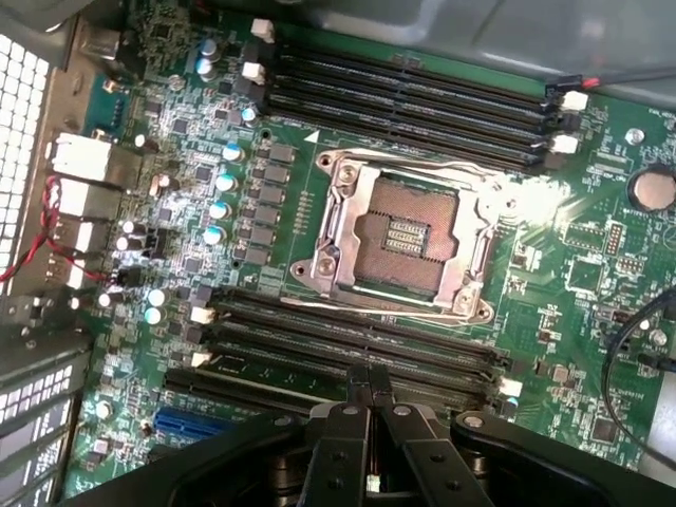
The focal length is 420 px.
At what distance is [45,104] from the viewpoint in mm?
172

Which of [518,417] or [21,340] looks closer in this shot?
[21,340]

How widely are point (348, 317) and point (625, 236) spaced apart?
0.468 ft

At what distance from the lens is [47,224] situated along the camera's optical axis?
18.6 centimetres

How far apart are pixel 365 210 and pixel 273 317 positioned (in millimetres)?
69

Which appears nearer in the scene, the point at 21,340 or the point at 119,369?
the point at 21,340

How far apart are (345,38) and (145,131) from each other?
11.0cm

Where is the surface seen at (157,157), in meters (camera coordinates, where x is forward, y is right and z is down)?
(0.208, -0.090, -0.050)

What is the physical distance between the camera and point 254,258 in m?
0.201

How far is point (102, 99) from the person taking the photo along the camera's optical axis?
0.200m

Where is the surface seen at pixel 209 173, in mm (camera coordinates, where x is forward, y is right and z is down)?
(207, -64, -42)

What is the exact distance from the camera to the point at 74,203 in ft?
0.591

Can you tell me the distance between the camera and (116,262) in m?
0.209

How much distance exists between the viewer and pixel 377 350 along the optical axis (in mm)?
204

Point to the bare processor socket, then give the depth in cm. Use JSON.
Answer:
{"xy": [395, 238], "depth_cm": 20.5}

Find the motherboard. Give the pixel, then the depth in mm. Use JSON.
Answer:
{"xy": [592, 284], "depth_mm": 204}

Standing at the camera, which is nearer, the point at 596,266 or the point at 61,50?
the point at 61,50

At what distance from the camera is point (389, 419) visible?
107 millimetres

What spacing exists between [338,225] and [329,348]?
0.200 feet
